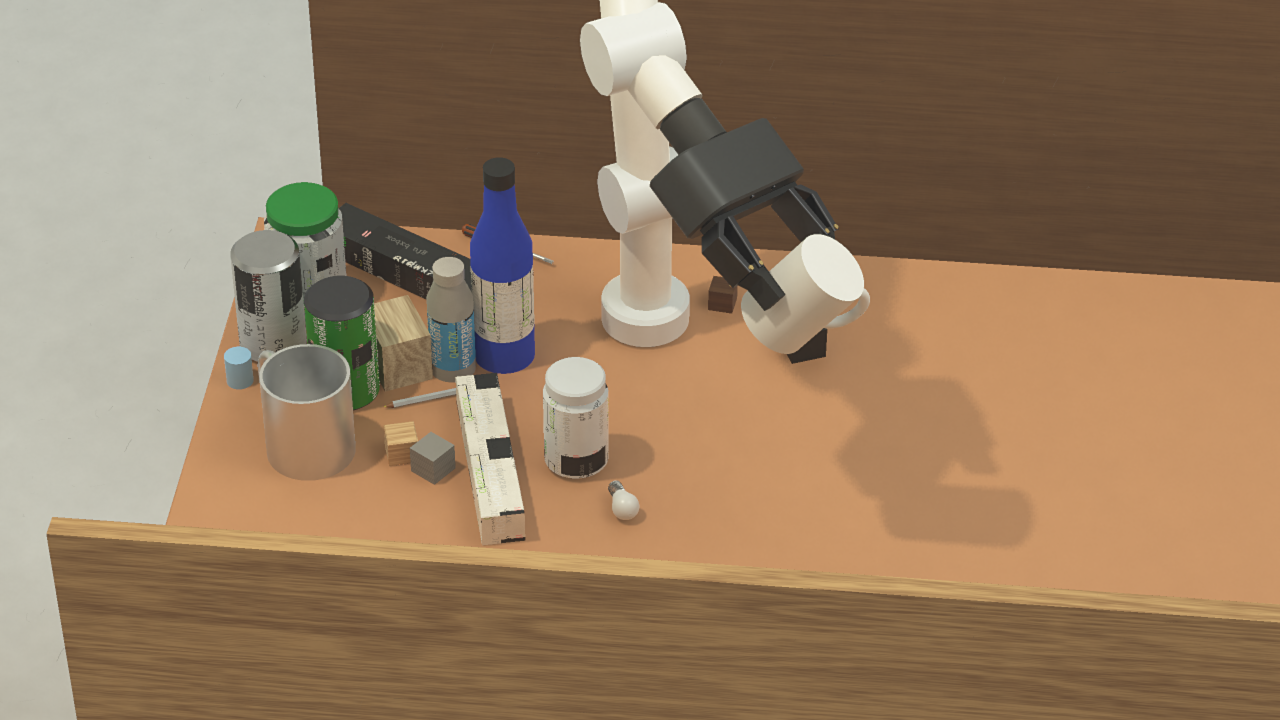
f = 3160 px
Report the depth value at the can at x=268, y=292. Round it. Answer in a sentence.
It's roughly 3.0m from the lens.
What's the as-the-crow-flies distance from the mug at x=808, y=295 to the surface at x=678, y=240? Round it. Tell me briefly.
About 1.0m apart.
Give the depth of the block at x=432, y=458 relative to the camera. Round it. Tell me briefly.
Depth: 3.0m.
